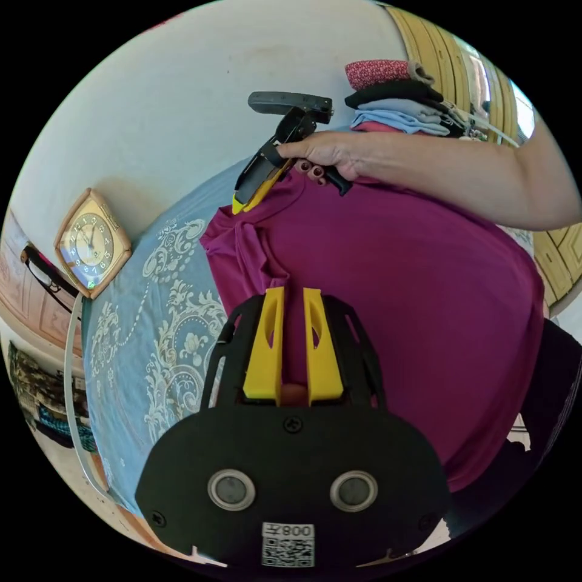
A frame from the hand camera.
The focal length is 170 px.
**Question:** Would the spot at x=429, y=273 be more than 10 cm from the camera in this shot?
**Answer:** yep

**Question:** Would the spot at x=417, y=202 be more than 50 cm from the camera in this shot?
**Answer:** nope

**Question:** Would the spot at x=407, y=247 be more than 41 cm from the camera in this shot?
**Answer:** nope

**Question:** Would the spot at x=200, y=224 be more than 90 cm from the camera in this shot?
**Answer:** nope

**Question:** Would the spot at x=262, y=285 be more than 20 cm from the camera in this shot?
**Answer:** yep

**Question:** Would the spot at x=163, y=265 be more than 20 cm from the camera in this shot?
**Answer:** yep

